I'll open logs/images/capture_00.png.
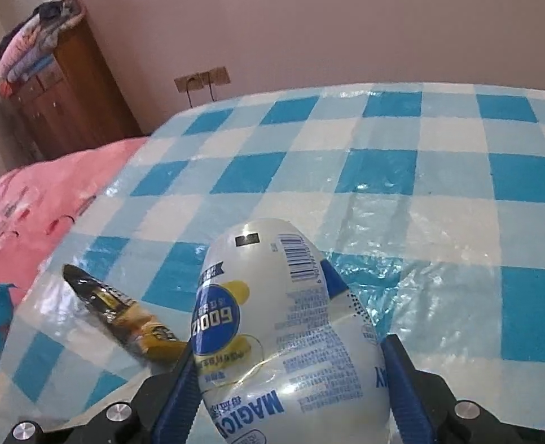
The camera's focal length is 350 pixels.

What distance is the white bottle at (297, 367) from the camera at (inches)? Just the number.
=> 3.6
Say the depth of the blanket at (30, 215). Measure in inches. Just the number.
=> 29.0
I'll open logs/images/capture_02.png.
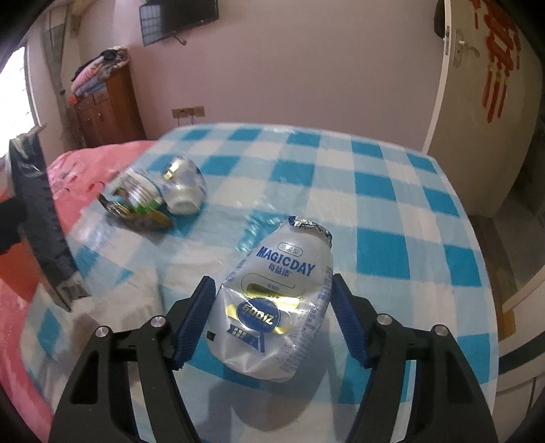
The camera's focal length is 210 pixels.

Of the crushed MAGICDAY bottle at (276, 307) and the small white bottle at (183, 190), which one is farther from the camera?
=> small white bottle
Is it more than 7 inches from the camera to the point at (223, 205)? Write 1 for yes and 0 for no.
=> 1
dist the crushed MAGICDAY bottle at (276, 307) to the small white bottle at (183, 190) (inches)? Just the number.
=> 7.1
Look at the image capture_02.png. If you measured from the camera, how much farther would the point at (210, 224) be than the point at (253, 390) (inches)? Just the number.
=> 4.1
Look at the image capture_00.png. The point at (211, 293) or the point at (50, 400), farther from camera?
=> point at (50, 400)
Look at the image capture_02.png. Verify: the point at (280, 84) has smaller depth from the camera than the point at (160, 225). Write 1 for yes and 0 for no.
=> 0
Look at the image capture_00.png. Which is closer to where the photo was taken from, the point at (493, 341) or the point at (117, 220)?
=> point at (493, 341)
